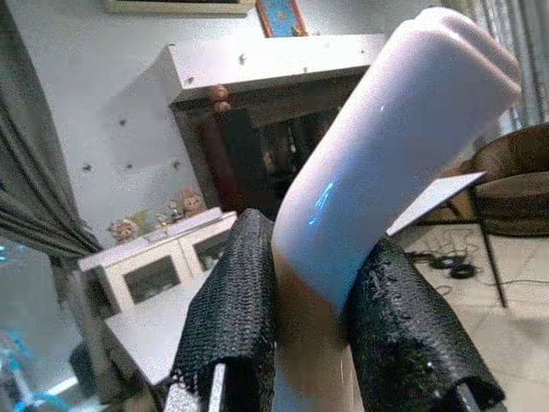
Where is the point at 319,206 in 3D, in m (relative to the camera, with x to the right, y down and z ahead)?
(0.009, 0.001, 0.070)

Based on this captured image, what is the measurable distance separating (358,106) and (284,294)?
43 mm

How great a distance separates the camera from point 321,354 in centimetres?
7.9

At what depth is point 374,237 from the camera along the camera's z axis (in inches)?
2.79

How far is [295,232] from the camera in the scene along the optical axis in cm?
7.4

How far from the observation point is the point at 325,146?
77 millimetres

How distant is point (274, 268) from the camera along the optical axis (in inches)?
3.07

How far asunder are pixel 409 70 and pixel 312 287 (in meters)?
0.047

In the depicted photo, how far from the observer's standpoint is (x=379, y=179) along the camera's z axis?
0.067 meters

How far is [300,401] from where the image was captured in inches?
3.28

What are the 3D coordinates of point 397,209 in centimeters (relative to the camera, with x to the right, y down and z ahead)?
(2.4, 0.1, 6.9)

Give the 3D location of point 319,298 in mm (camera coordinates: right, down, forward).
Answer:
(9, 21, 74)

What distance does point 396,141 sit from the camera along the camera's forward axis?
6.5cm

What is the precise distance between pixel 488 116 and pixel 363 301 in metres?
0.043

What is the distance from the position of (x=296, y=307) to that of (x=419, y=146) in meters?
0.042

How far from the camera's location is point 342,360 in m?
0.081
